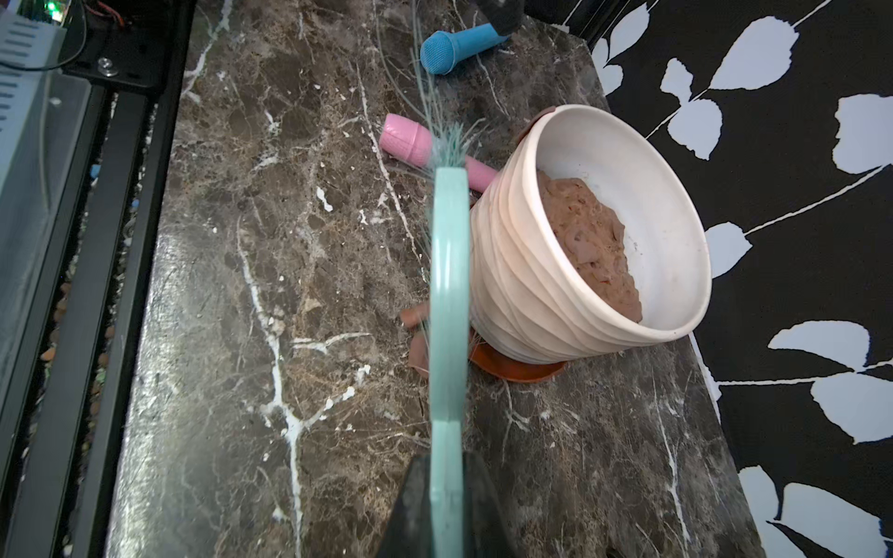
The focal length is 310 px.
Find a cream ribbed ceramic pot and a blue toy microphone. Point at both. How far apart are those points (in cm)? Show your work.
Cream ribbed ceramic pot: at (541, 316), depth ≈ 24.6 cm
Blue toy microphone: at (448, 49), depth ≈ 44.7 cm
Difference in the image plane ≈ 34.6 cm
Depth difference = 44.7 - 24.6 = 20.1 cm
Straight-line distance = √(difference in the image plane² + depth difference²) = √(34.6² + 20.1²) = 40.0 cm
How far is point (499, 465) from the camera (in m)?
0.325
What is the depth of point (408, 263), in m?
0.360
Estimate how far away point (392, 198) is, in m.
0.379
